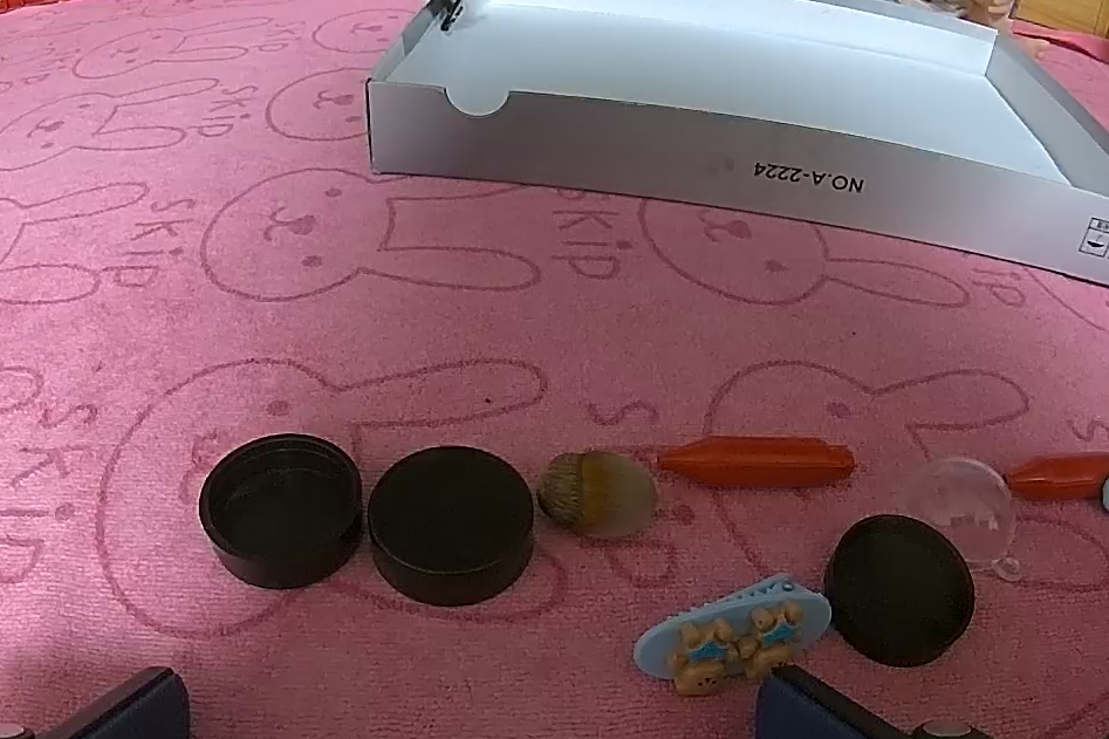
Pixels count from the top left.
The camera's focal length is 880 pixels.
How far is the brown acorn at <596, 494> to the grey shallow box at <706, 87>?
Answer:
10.3 in
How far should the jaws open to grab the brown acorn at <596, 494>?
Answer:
1.0 in
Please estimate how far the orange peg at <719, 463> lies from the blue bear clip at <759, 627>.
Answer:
1.8 in
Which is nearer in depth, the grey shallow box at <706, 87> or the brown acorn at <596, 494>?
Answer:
the brown acorn
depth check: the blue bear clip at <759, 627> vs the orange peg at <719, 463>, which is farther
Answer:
the orange peg
